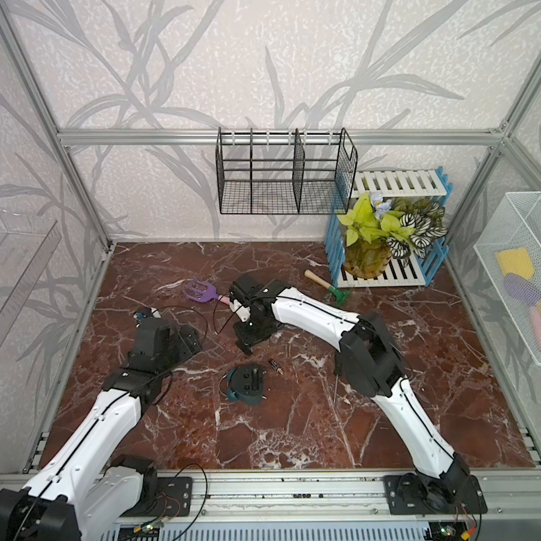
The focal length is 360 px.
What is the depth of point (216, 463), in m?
0.796
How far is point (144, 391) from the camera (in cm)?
59.2
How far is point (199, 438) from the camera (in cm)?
83.0
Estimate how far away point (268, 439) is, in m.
0.829
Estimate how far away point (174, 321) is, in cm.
103.4
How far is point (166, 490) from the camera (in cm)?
75.4
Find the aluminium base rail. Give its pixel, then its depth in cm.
(209, 495), 76.6 cm
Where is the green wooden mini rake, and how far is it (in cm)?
(340, 296), 108.8 cm
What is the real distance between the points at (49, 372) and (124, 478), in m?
0.491
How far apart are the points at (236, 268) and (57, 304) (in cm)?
52.4
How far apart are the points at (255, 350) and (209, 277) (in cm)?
29.3
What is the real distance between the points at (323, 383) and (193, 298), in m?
0.449
